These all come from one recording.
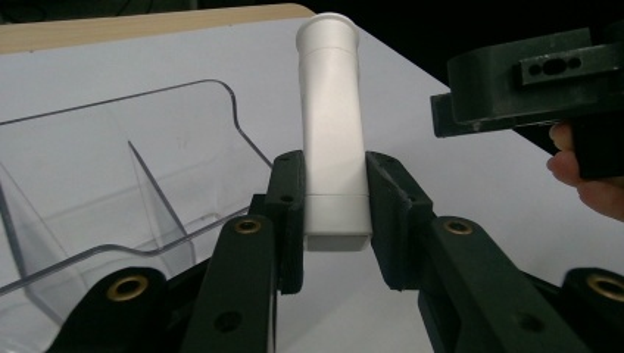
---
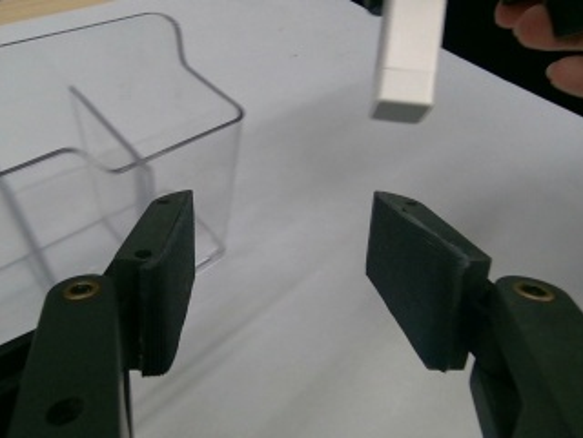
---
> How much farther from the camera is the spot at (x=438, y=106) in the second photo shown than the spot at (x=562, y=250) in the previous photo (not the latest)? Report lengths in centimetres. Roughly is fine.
9 cm.
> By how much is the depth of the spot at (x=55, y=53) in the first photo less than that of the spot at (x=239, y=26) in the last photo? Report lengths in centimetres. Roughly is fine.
9 cm.
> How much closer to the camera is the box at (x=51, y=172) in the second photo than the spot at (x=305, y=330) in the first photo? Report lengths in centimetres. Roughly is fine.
8 cm.
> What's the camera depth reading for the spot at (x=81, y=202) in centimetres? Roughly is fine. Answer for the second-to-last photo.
14 cm.
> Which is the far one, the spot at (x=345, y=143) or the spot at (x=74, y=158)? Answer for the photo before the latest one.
The spot at (x=74, y=158).
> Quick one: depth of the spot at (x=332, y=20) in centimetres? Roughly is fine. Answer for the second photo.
43 cm.
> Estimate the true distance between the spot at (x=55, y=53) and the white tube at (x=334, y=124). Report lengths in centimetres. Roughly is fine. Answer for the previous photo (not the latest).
32 cm.
